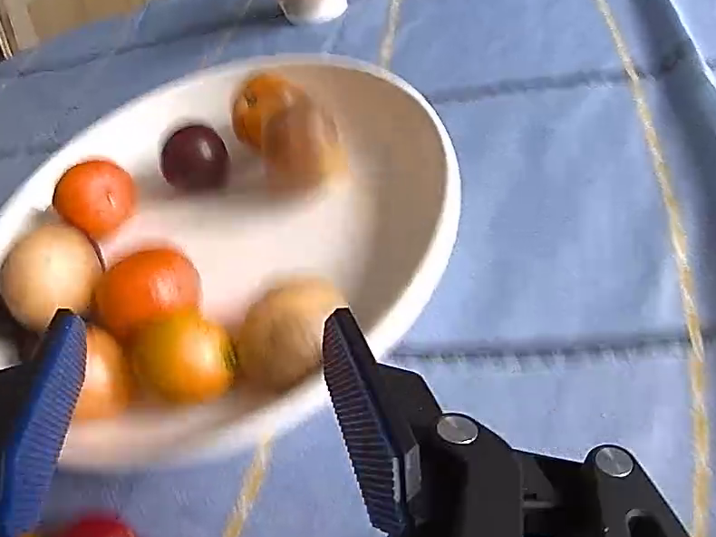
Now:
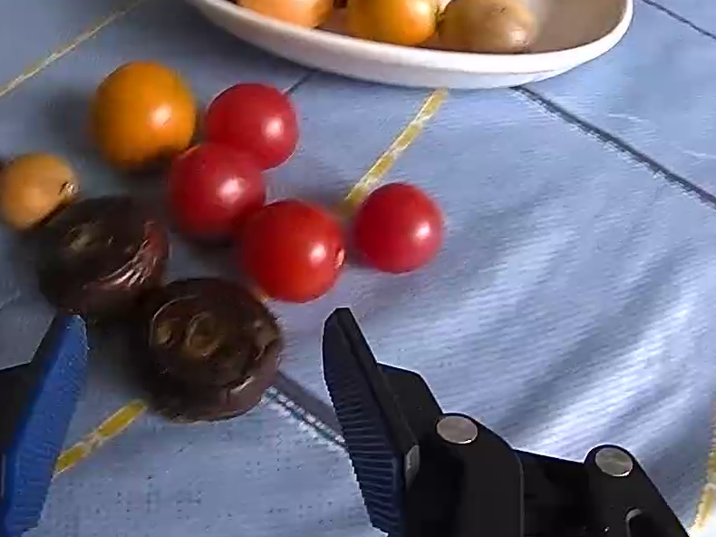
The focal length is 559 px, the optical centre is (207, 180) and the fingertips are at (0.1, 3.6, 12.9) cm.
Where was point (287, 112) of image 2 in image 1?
[123, 530]
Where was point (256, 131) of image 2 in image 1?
out of view
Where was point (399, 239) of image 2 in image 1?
out of view
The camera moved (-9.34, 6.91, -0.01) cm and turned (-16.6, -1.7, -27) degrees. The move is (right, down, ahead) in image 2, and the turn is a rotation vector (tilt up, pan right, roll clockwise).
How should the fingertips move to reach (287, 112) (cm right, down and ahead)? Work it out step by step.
Same point in image 1: (123, 530)
Lens distortion: too large to triangulate
Estimated depth ≈ 18.5 cm
Right of the camera = (x − centre x) × depth ÷ focal length = (287 − 207) × 18.5 ÷ 559 = 2.6 cm
Down from the camera = (y − centre y) × depth ÷ focal length = (112 − 180) × 18.5 ÷ 559 = -2.3 cm
From the fingertips = (right, down, depth) − fingertips = (2.6, -2.3, 18.5) − (0.1, 3.6, 12.9) = (2.5, -5.9, 5.6) cm
Between the fingers? no
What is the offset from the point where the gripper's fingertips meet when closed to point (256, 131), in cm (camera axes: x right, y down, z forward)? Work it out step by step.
Same point in image 1: out of view, so can't triangulate
Estimated depth ≈ 18.0 cm
Right of the camera = (x − centre x) × depth ÷ focal length = (256 − 207) × 18.0 ÷ 559 = 1.6 cm
Down from the camera = (y − centre y) × depth ÷ focal length = (131 − 180) × 18.0 ÷ 559 = -1.6 cm
From the fingertips = (right, down, depth) − fingertips = (1.6, -1.6, 18.0) − (0.1, 3.6, 12.9) = (1.5, -5.2, 5.1) cm
Between the fingers? no
